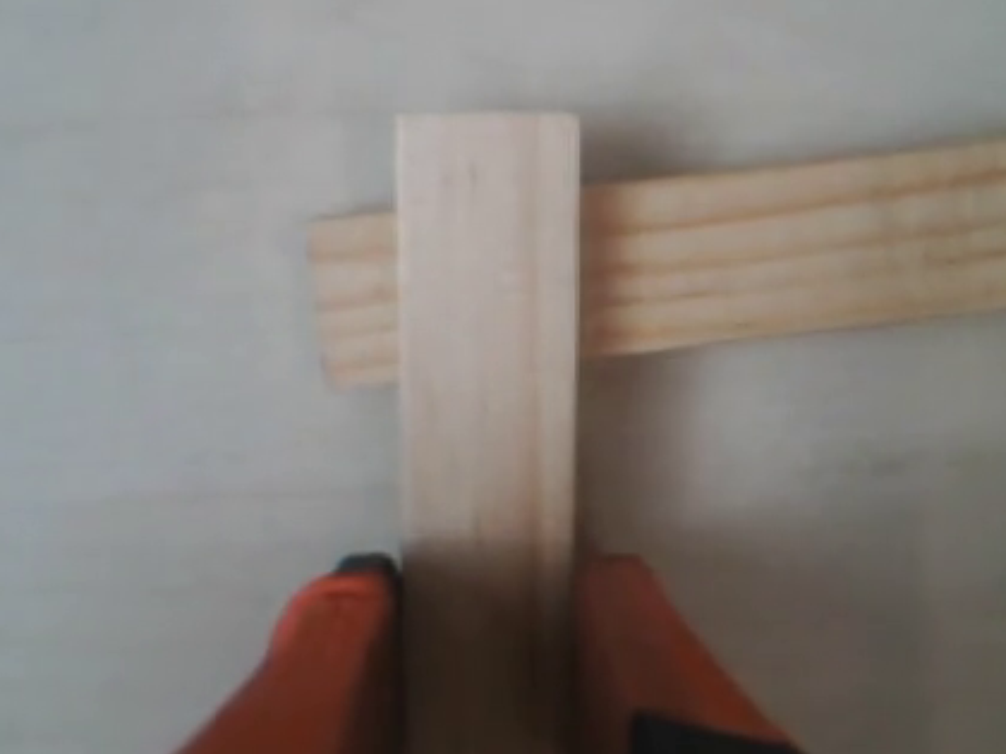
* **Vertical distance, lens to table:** 127 millimeters
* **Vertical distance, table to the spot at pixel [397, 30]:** 0 millimeters
